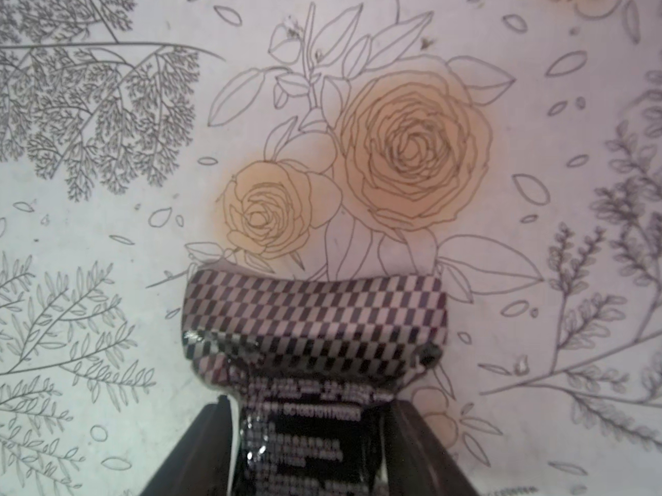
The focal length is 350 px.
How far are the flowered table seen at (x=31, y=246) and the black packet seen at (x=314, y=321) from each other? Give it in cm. Approximately 9.8 centimeters.
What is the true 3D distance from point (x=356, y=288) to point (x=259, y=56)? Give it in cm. Approximately 6.5 centimeters.
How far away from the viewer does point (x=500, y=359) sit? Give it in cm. Approximately 9.8 centimeters.
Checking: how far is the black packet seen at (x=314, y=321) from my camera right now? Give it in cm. Approximately 9.2 centimeters.
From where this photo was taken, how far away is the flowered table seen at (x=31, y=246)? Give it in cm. Approximately 10.7 centimeters.
